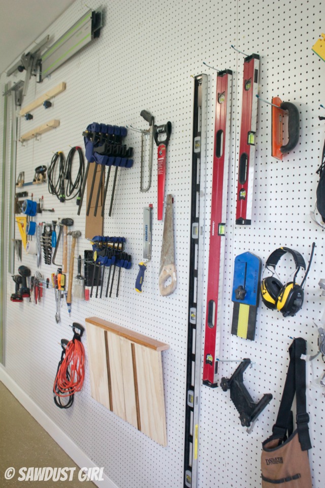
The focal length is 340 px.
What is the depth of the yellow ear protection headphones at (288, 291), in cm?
115.2
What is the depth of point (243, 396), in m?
1.327
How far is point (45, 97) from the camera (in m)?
2.965
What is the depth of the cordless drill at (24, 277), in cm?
332.6
